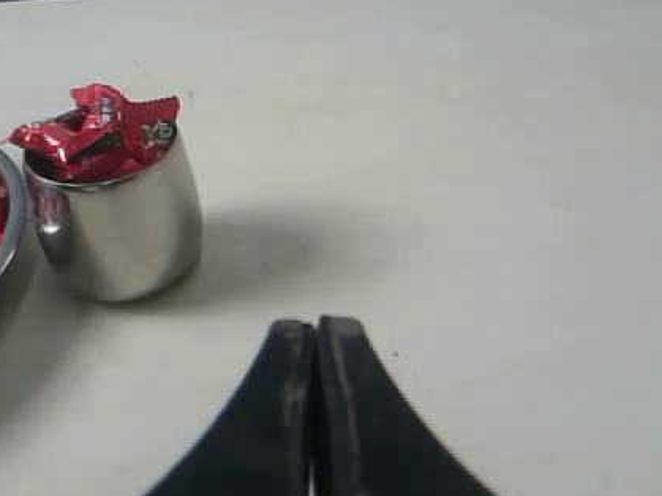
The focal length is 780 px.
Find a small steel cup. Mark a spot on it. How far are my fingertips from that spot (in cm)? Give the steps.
Where the fingertips would meet: pixel (316, 372), depth ≈ 12.0 cm
Small steel cup: pixel (120, 239), depth ≈ 33.5 cm
Forward = object depth - fingertip depth = 33.5 - 12.0 = 21.5 cm
Right of the fingertips ≈ -8.5 cm
Down from the fingertips ≈ 0.0 cm
Distance = sqrt(forward^2 + right^2 + down^2) = sqrt(21.5^2 + (-8.5)^2 + 0.0^2) = 23.1 cm
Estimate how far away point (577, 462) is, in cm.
29.3
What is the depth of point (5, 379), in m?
0.335
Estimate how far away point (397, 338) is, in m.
0.344
